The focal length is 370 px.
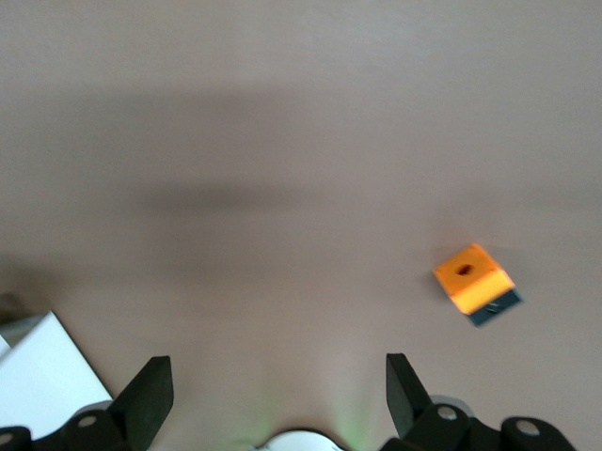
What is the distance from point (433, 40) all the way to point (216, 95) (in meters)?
0.259

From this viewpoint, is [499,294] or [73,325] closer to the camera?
[499,294]

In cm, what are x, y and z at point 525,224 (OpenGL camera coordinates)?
(31.1, 0.4, -50.6)

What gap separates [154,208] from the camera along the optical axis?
49.6 centimetres

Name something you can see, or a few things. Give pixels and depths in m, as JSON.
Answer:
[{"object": "orange cube", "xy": [474, 283], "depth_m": 0.465}]

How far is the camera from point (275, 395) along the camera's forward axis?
0.641 m

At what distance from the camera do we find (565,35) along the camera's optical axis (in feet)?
1.345

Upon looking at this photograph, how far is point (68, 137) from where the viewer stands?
0.457m

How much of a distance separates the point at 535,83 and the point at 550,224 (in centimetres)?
19.7

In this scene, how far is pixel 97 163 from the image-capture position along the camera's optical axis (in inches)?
18.53

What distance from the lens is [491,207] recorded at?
1.627 ft

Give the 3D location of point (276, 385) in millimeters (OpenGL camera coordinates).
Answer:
(-47, -277, -632)

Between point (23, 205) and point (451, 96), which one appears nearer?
point (451, 96)

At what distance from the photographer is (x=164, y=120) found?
44.9cm

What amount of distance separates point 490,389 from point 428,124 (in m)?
0.487

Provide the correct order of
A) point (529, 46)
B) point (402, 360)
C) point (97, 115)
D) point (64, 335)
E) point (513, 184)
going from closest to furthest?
point (402, 360) < point (529, 46) < point (97, 115) < point (513, 184) < point (64, 335)

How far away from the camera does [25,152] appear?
0.465m

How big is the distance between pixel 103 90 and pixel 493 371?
0.724 metres
